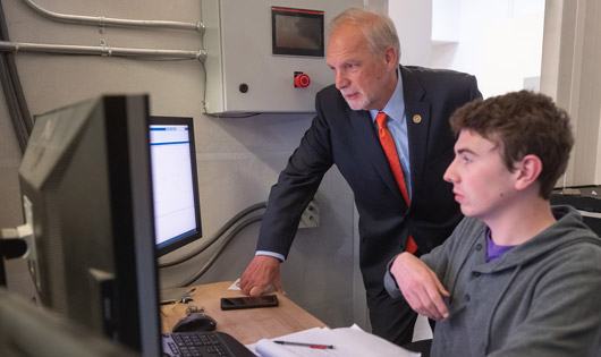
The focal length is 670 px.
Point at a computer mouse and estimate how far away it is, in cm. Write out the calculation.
Location: (195, 323)
Edges: (174, 326), (216, 322)
Span in the image = sqrt((216 - 174)**2 + (326 - 322)**2) = 42 px
Actual span ~ 9.8 cm
Depth = focal length * actual span / span in the image = 670 * 9.8 / 42 = 156.3 cm
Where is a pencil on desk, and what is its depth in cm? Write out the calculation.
Location: (306, 345)
Edges: (273, 341), (332, 347)
Span in the image = sqrt((332 - 273)**2 + (347 - 341)**2) = 59 px
Actual span ~ 12.7 cm
Depth = focal length * actual span / span in the image = 670 * 12.7 / 59 = 144.2 cm
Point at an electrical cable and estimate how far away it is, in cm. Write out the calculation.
Location: (214, 236)
Edges: (159, 266), (265, 202)
Span in the image = sqrt((265 - 159)**2 + (266 - 202)**2) = 124 px
Actual span ~ 39.1 cm
Depth = focal length * actual span / span in the image = 670 * 39.1 / 124 = 211.3 cm
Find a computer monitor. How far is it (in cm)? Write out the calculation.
Location: (175, 183)
Edges: (171, 117), (177, 247)
Span in the image = sqrt((177 - 171)**2 + (247 - 117)**2) = 130 px
Actual span ~ 34.3 cm
Depth = focal length * actual span / span in the image = 670 * 34.3 / 130 = 176.8 cm
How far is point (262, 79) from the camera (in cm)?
195.7
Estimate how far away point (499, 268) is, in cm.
133.8
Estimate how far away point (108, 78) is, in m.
1.909
